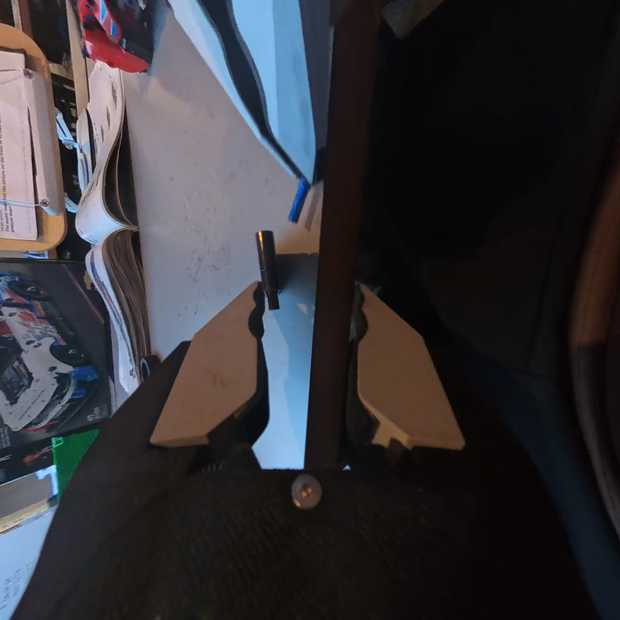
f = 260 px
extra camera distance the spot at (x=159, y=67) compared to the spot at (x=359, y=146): 4 in.
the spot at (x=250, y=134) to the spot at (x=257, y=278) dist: 3 in.
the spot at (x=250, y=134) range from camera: 6 in.
